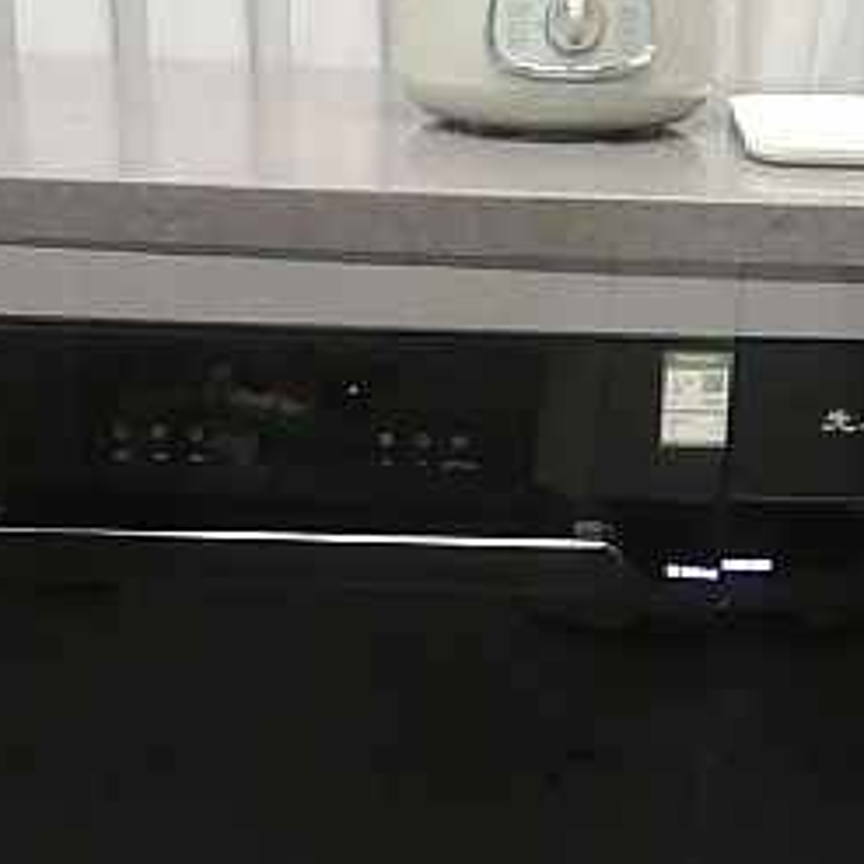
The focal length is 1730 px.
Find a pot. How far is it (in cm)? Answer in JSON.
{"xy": [561, 33], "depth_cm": 121.1}
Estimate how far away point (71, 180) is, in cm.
108.3
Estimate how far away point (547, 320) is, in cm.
112.0
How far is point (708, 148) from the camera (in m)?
1.258
